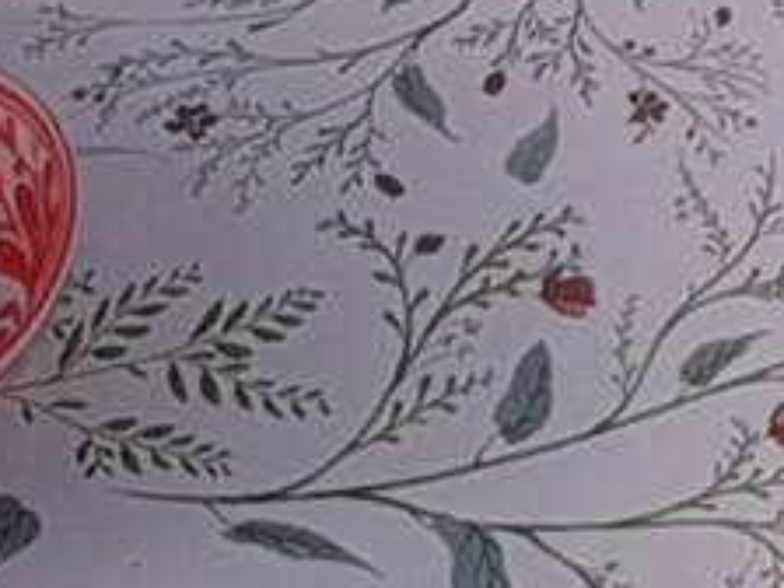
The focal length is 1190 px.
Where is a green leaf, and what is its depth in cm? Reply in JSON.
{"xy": [523, 411], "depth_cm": 32.0}
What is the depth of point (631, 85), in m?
0.365
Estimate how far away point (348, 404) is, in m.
0.322
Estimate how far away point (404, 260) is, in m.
0.340
